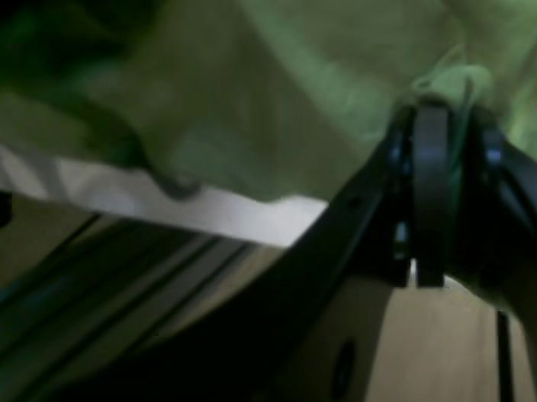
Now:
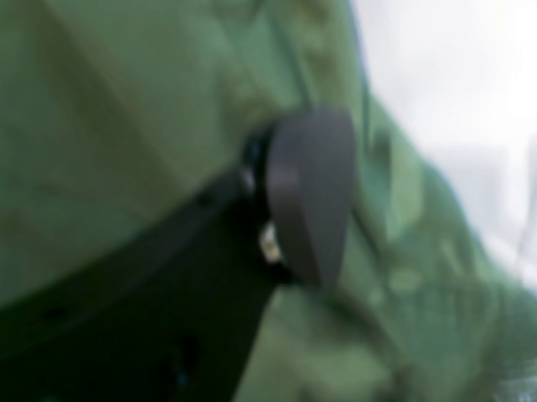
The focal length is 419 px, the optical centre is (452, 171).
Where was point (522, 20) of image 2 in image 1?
out of view
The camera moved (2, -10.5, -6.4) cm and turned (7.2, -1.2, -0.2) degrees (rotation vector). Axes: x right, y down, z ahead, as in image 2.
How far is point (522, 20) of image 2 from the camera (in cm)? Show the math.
Same point in image 1: out of view, so can't triangulate
Estimated depth ≈ 16.7 cm
